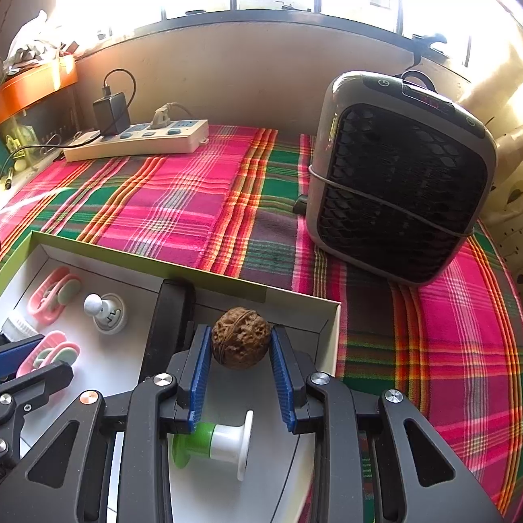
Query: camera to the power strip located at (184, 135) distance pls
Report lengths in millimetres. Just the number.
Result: 277
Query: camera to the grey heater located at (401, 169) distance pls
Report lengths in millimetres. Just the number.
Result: 103
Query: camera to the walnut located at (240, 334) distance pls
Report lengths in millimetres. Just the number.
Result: 107
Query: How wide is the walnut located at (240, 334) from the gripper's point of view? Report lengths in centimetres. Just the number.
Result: 2.7
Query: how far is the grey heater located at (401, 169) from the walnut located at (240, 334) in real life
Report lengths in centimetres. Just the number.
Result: 11.8
